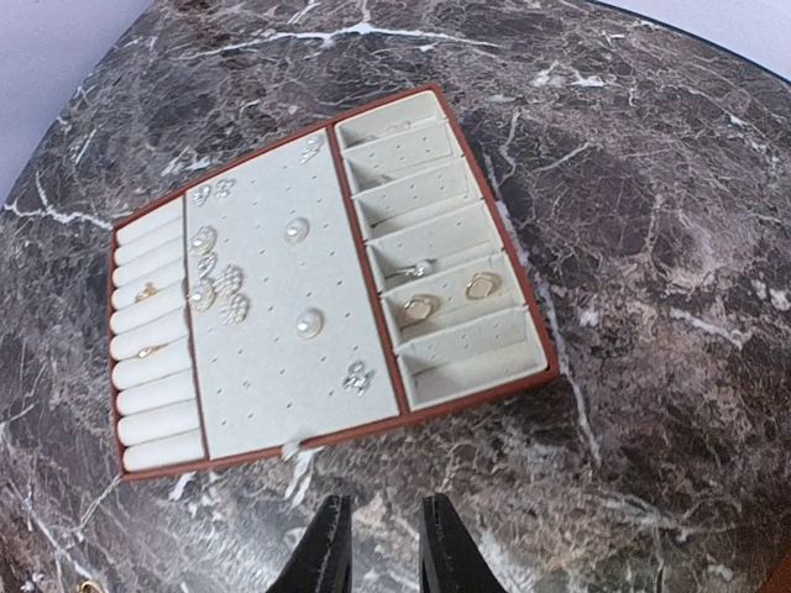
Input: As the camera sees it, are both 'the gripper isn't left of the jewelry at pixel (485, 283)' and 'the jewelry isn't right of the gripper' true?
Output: no
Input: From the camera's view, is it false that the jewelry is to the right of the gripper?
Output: no
